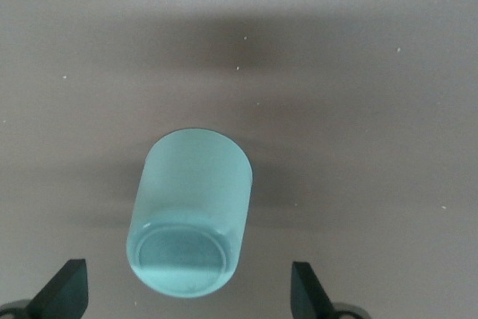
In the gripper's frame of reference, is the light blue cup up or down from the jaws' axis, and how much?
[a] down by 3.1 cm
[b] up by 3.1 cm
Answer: [b] up by 3.1 cm
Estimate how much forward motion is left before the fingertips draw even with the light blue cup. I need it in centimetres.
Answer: 1.2 cm.
